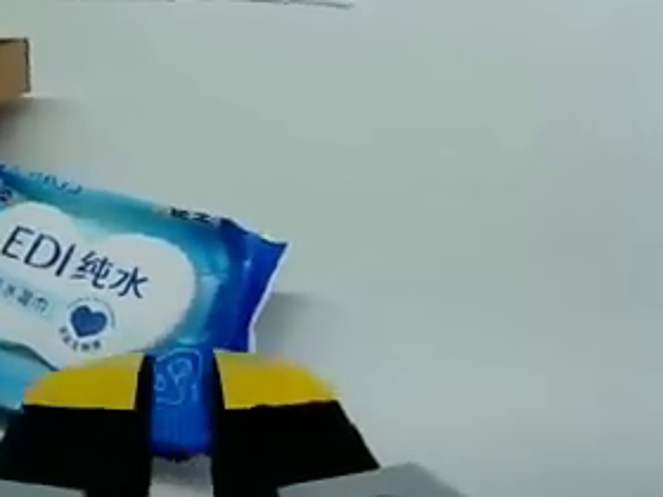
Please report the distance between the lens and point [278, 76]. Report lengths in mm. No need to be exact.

327 mm

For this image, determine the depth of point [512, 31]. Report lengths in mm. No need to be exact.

367 mm

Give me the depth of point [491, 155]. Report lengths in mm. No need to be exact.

292 mm

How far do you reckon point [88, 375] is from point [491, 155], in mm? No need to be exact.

261 mm

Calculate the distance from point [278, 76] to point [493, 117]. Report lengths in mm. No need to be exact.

150 mm

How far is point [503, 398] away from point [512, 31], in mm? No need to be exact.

290 mm

